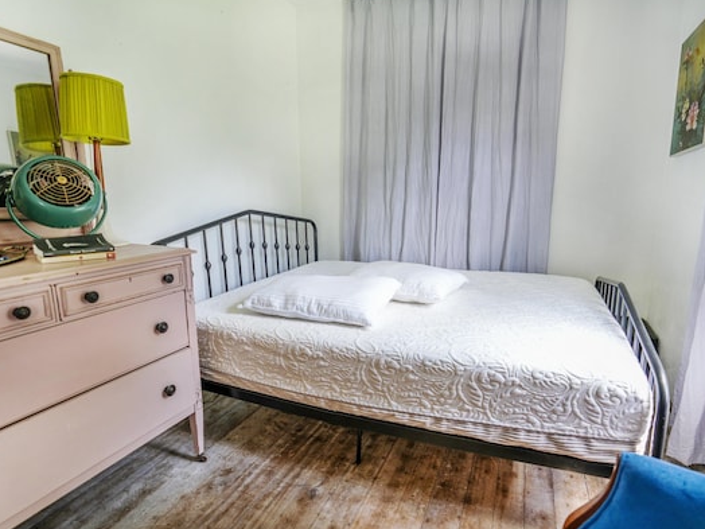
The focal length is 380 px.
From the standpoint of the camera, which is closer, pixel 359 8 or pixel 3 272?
pixel 3 272

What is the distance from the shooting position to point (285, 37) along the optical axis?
298 cm

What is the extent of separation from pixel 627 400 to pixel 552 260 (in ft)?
5.68

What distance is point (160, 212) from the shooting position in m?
2.06

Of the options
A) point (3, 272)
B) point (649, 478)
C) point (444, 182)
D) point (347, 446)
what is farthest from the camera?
point (444, 182)

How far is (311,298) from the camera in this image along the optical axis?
1.67 metres

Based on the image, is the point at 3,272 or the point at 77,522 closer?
the point at 3,272

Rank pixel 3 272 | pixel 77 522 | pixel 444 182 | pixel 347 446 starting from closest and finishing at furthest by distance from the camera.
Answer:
1. pixel 3 272
2. pixel 77 522
3. pixel 347 446
4. pixel 444 182

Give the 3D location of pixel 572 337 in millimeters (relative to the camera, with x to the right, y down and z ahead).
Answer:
(829, 274, 1392)

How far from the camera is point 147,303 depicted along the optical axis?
142 cm

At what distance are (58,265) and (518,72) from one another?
2669mm

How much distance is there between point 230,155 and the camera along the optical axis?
8.26 feet

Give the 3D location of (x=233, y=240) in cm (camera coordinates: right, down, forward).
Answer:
(-78, -16, 257)

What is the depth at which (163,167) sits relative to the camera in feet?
6.80

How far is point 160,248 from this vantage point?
1576mm

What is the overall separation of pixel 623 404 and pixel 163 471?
1.77 m

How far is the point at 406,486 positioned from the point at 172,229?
5.70 ft

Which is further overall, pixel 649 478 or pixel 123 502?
pixel 123 502

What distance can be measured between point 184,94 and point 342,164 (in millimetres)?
1263

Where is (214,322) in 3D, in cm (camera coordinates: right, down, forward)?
(-60, 25, 170)

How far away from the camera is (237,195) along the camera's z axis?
2.60m

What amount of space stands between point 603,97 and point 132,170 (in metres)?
2.78

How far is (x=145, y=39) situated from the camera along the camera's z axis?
1953mm
